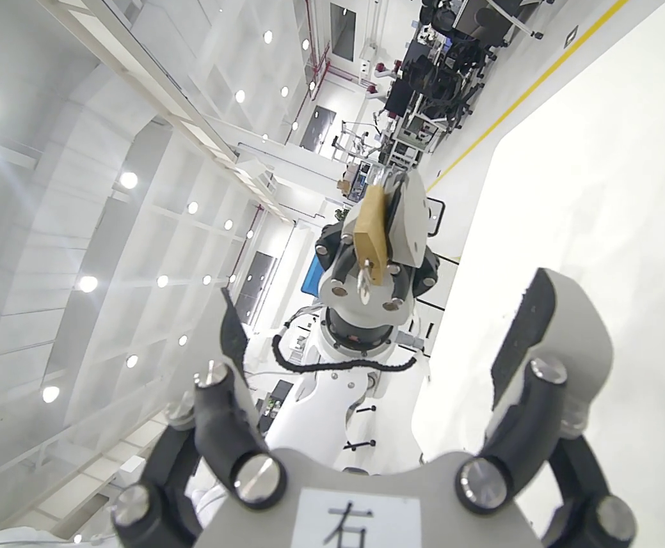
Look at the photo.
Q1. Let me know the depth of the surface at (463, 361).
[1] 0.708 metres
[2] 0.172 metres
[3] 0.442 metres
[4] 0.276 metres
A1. [3]

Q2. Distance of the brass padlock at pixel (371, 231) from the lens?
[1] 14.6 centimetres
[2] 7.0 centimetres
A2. [1]

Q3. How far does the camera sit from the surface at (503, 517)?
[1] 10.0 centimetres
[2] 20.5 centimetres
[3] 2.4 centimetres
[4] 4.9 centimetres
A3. [4]

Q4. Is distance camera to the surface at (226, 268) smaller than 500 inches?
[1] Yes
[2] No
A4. [1]

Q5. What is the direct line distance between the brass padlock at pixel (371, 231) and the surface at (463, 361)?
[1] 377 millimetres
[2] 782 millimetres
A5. [1]

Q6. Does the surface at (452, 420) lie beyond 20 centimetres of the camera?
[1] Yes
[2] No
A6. [1]

